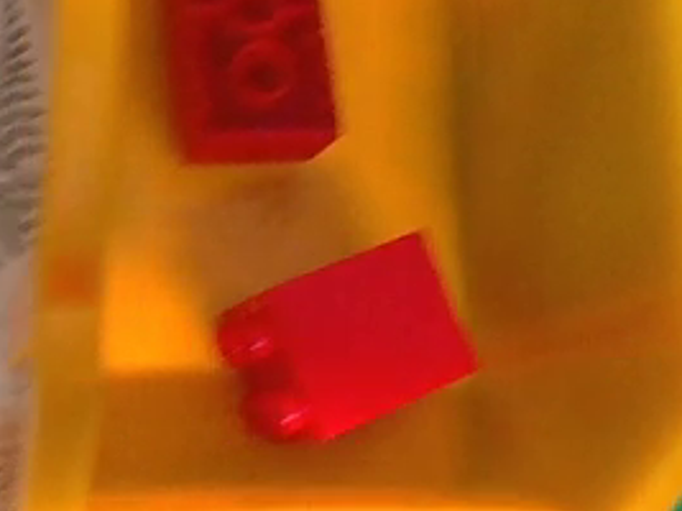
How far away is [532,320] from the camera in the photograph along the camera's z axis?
219mm

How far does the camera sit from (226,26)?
216 mm

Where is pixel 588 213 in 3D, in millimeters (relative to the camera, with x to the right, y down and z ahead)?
(48, -8, 205)

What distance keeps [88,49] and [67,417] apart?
54 millimetres

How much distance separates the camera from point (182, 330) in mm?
220

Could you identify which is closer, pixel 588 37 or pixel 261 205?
pixel 588 37

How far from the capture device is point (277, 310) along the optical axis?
197mm

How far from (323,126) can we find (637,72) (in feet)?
0.208

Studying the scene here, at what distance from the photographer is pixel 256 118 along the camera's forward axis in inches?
8.48

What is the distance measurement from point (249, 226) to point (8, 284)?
5.6cm

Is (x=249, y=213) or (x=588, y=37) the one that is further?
(x=249, y=213)

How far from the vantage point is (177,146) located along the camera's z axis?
0.224 meters

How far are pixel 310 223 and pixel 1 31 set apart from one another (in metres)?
0.084

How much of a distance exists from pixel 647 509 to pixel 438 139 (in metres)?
0.103

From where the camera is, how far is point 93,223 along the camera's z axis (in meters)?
0.140

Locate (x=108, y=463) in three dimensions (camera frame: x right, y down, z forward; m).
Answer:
(-0.050, 0.045, 0.208)

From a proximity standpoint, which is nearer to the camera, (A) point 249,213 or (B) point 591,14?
(B) point 591,14

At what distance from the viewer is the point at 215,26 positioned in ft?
0.709

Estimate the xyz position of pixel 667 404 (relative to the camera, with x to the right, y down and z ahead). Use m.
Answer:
(0.056, 0.026, 0.182)

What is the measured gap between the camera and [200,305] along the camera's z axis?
0.731 feet

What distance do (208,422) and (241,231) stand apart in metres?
0.045
